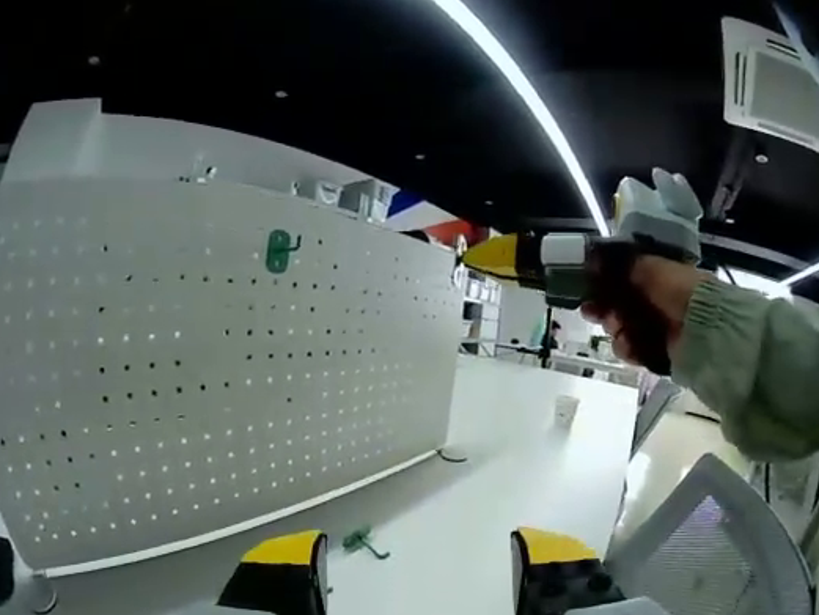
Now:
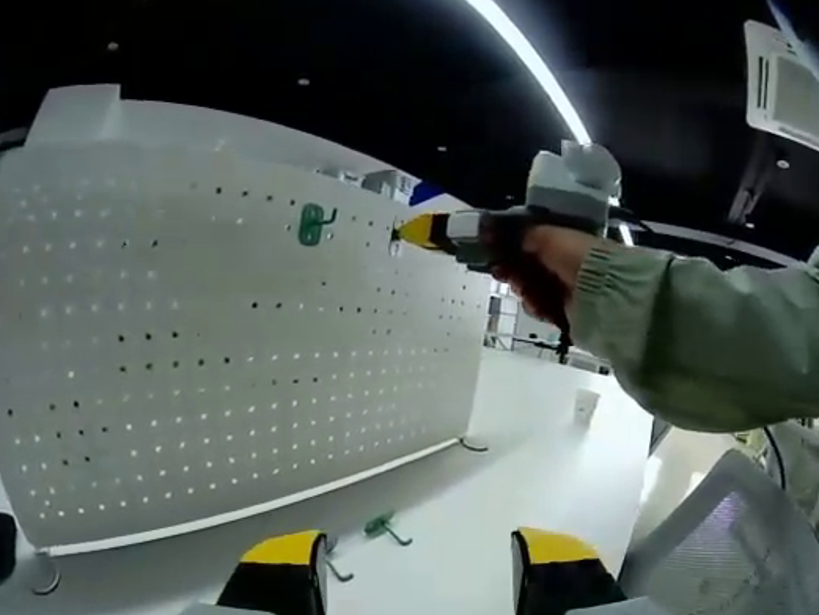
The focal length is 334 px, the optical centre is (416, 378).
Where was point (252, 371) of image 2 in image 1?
[228, 396]
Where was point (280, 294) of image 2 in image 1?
[251, 321]
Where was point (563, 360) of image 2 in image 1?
[546, 365]
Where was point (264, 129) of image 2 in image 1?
[243, 143]
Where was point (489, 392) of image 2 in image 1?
[469, 401]
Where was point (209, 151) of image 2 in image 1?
[178, 183]
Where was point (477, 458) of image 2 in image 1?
[455, 469]
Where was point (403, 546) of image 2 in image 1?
[381, 560]
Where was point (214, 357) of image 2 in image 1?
[191, 385]
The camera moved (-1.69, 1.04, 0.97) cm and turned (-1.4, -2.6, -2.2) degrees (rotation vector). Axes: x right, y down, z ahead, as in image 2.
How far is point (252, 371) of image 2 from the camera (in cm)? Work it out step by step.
Same point in image 1: (228, 396)
Lens distortion: too large to triangulate
Estimated depth ≈ 29.5 cm
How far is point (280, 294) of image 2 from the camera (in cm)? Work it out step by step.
Same point in image 1: (251, 321)
Lens distortion: too large to triangulate
Estimated depth ≈ 29.7 cm
